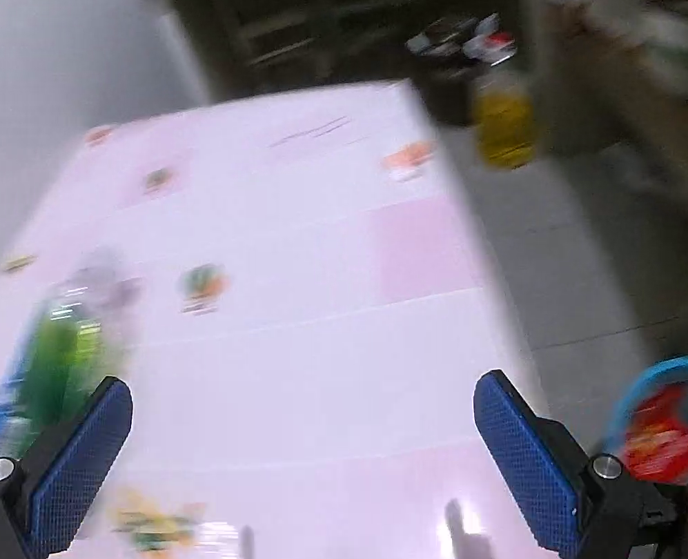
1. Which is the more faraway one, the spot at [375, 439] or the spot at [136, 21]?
the spot at [136, 21]
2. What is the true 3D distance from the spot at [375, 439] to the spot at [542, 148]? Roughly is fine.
42in
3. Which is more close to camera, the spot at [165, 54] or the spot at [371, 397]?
the spot at [371, 397]
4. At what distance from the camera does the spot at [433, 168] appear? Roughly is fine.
15in
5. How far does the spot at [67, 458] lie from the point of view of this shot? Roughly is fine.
3in
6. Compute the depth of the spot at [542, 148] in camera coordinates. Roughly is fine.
41in
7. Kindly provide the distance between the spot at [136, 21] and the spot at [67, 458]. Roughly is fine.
46in
